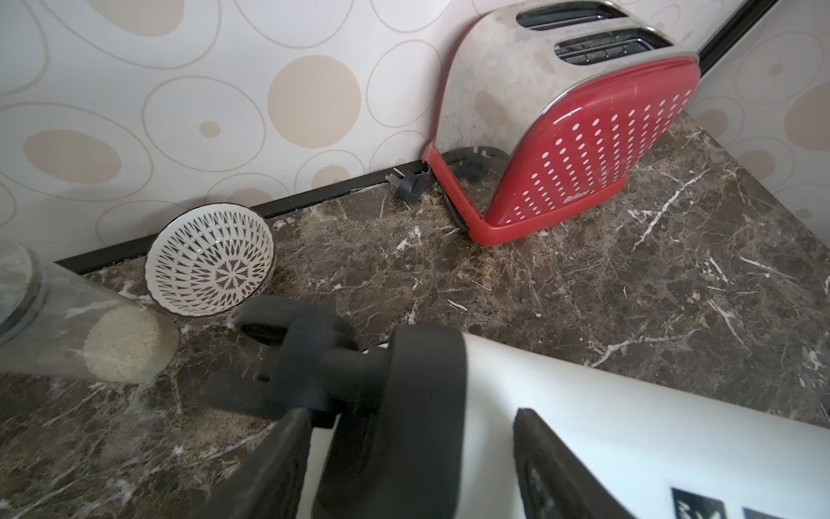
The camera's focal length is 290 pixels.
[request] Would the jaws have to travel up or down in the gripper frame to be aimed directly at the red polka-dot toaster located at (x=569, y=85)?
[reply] up
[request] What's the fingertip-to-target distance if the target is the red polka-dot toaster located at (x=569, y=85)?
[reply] 11.0 in
